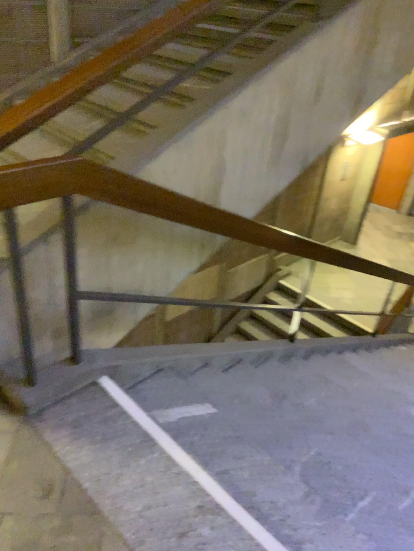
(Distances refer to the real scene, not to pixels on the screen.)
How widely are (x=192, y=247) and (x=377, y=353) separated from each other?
9.52 feet

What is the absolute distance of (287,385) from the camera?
2.79 m

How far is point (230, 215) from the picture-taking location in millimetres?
2205

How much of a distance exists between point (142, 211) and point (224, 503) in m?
1.06

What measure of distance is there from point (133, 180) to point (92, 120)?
1.59 metres

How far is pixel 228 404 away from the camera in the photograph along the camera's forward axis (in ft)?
7.21

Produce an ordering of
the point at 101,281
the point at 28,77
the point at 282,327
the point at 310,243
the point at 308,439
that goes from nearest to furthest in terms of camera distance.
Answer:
the point at 101,281 < the point at 308,439 < the point at 310,243 < the point at 282,327 < the point at 28,77

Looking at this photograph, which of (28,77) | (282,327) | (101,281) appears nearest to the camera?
(101,281)

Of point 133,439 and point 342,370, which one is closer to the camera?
point 133,439

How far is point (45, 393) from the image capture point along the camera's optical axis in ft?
5.77

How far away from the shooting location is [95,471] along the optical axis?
155 centimetres

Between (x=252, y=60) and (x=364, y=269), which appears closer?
(x=252, y=60)

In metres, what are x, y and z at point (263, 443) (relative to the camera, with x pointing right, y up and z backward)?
(0.25, -0.76, -2.02)

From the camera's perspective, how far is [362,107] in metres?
2.99

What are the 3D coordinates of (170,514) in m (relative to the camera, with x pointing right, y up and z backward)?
(-0.11, -0.77, -1.45)

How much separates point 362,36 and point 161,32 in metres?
1.42

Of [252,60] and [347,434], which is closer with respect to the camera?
[347,434]

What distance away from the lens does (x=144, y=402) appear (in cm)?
200

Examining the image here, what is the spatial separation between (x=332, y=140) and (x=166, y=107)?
108 cm

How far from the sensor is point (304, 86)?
7.97 feet

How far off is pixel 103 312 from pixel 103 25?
9.12 feet

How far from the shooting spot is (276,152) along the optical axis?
8.29 feet

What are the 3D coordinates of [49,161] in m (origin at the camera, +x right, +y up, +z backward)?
(-0.49, 0.34, -1.43)
